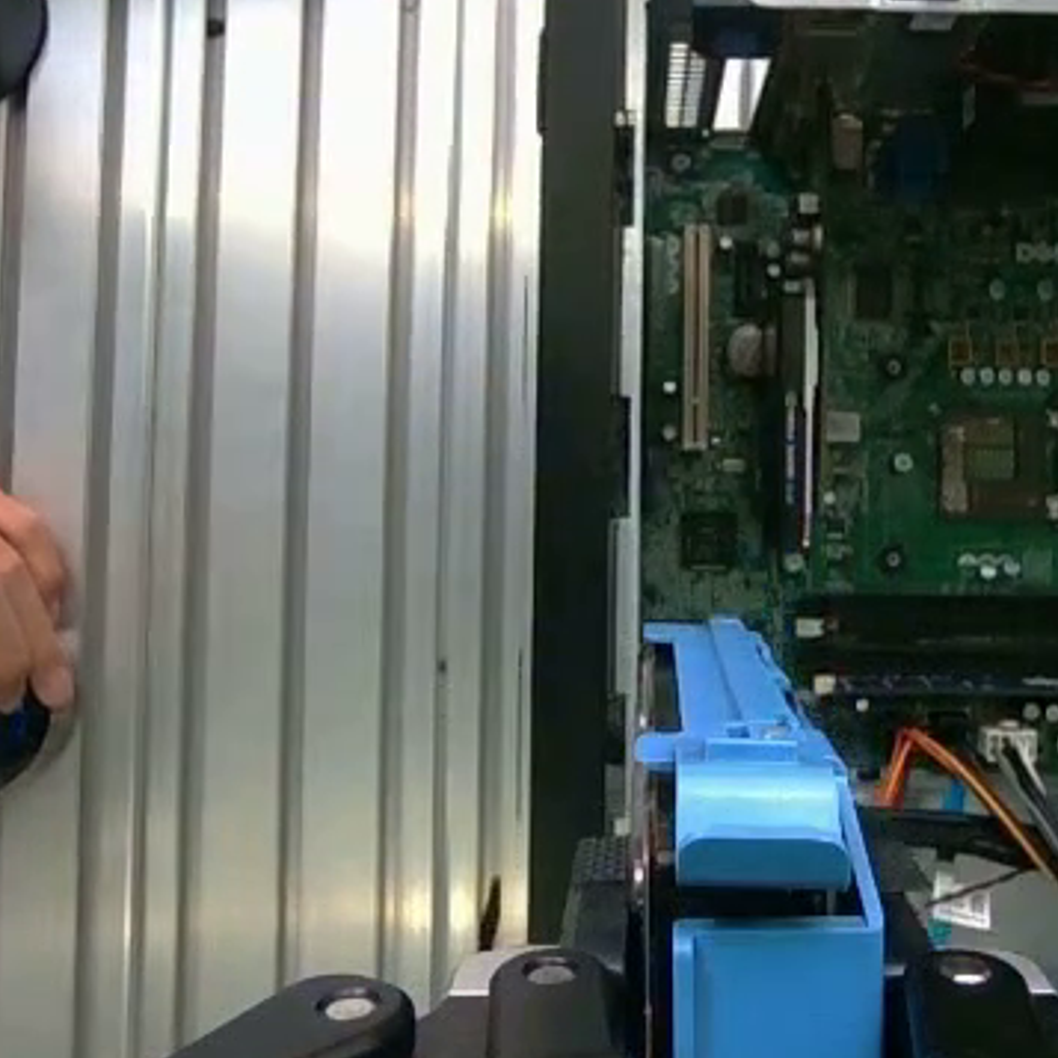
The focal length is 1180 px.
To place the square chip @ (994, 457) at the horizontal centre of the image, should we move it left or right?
left
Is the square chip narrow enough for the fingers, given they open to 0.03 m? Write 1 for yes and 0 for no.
0
